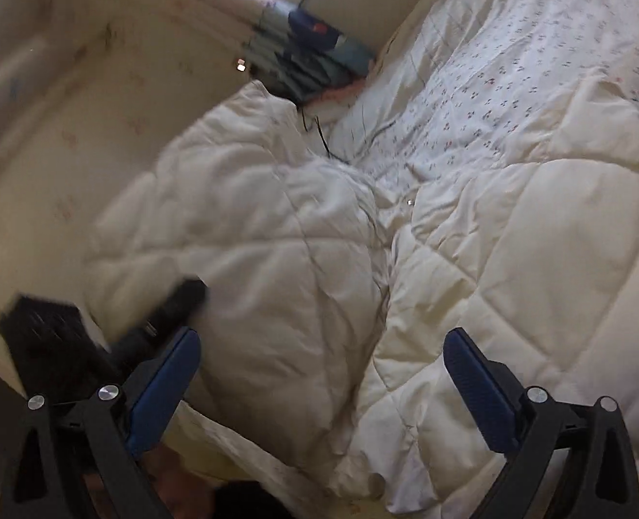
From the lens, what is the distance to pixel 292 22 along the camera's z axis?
0.794 metres

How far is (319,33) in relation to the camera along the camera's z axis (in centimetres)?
82.7

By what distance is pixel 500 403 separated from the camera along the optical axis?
6.7 centimetres

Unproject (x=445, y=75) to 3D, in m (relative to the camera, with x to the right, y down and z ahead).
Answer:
(0.256, -0.367, 0.480)

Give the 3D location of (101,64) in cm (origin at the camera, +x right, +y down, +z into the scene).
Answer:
(-122.6, -106.8, 105.8)

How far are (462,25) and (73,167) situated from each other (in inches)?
57.54

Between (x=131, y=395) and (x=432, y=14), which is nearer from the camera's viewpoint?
(x=131, y=395)

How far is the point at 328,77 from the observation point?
0.988 metres

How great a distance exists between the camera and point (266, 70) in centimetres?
99.9

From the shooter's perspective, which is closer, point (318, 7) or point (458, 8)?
point (458, 8)

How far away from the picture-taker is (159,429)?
0.072m

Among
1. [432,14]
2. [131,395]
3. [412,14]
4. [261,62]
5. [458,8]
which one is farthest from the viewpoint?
[261,62]

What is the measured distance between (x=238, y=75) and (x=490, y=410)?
1524 millimetres

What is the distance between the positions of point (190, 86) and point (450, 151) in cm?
150.4

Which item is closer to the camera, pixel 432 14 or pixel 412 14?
pixel 432 14

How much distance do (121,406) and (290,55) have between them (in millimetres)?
1210

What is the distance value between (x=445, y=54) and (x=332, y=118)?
505 mm

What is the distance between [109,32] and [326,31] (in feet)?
4.450

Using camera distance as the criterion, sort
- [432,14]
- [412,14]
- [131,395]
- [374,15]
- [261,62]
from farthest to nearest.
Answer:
[261,62] > [374,15] > [412,14] > [432,14] > [131,395]

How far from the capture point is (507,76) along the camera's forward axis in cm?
30.0

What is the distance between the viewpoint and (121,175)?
40.37 inches

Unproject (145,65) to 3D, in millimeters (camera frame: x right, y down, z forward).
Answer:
(-978, -1075, 1201)

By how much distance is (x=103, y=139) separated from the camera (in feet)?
3.326
